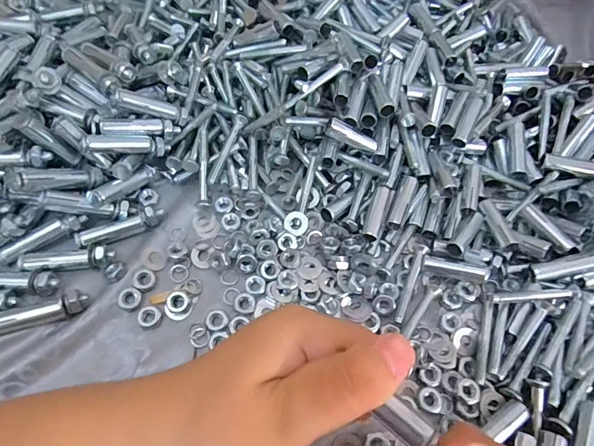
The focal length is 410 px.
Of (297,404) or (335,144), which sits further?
(335,144)

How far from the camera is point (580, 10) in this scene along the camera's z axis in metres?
0.450

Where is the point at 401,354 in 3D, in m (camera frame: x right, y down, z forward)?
(0.037, 0.047, 0.147)

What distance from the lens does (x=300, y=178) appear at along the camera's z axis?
302 millimetres

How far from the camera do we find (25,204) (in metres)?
0.268

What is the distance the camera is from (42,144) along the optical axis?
0.260 meters

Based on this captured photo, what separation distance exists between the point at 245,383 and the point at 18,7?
1.246 feet

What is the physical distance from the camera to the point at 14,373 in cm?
22.5

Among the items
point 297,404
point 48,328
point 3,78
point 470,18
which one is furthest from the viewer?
point 470,18

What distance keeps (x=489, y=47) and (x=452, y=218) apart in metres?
0.188

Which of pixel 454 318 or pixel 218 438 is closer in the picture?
pixel 218 438

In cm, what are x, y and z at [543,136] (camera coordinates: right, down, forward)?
(18.8, -6.6, 31.3)

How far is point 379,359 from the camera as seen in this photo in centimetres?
14.3

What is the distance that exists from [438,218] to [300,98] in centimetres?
13.0

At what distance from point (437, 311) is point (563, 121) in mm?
181

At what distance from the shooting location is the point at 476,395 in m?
0.233

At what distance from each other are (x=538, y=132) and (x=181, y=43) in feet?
0.947

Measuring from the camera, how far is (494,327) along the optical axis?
252mm

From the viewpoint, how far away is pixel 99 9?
35.1 cm

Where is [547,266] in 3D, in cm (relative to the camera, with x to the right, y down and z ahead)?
(16.1, 2.8, 26.4)

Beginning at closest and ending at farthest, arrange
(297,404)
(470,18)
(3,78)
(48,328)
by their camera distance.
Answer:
(297,404), (48,328), (3,78), (470,18)
